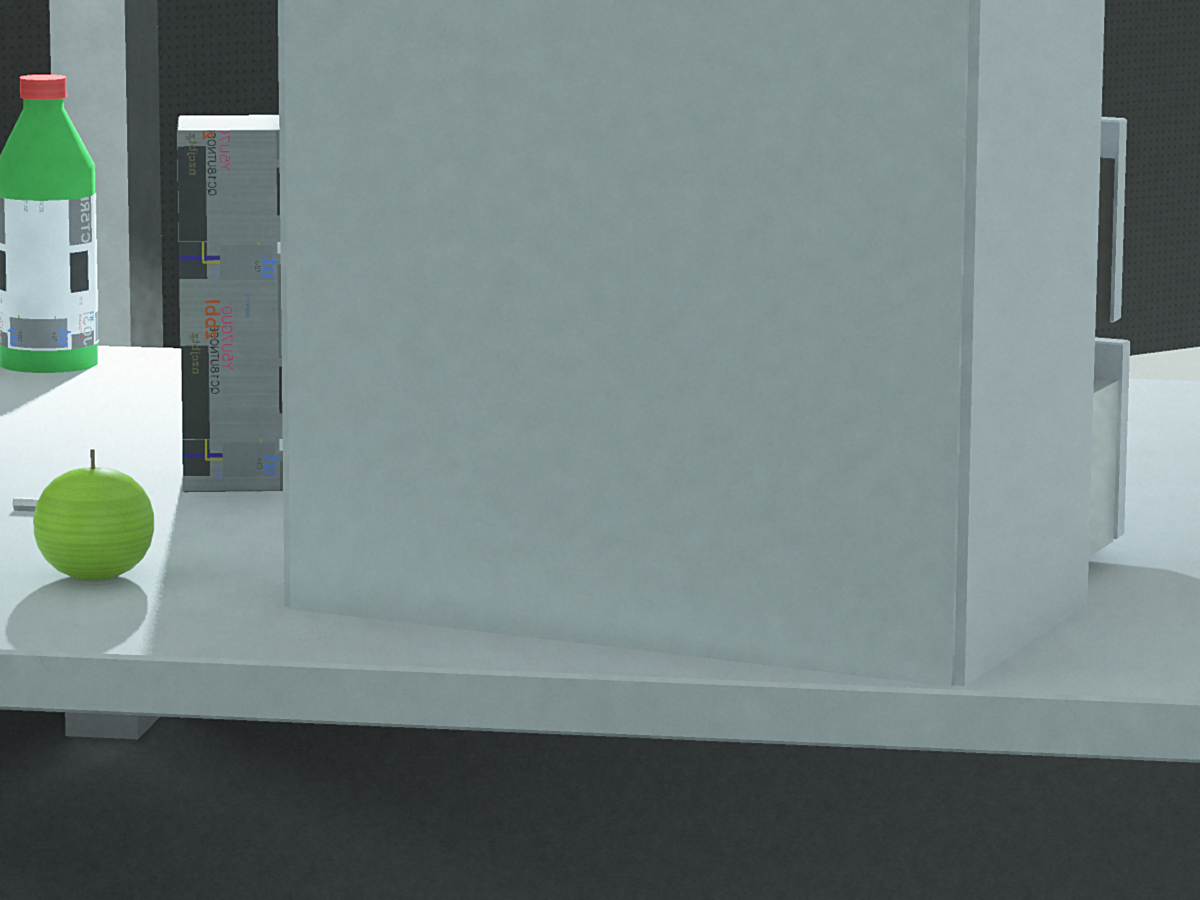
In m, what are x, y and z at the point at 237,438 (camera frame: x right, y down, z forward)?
(-0.206, -0.007, 2.340)

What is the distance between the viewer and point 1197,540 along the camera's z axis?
2234mm

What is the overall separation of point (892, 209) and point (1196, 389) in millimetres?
820

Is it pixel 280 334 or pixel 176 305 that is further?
pixel 176 305

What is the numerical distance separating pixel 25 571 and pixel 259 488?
22.8 cm

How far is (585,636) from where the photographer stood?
6.570 ft

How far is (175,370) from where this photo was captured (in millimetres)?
2722

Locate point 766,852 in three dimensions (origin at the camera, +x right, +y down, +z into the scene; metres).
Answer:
(0.187, 0.452, 4.625)

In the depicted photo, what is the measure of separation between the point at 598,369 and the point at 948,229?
0.193 m

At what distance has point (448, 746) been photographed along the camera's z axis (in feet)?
16.578

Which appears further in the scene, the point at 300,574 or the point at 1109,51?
the point at 1109,51

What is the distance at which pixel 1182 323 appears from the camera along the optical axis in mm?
7816

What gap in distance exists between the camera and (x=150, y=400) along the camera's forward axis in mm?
2618

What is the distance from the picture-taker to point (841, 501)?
1933mm

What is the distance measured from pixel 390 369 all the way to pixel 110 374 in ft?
2.361

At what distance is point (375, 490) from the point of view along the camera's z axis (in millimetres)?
2037

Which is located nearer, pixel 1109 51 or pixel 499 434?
pixel 499 434
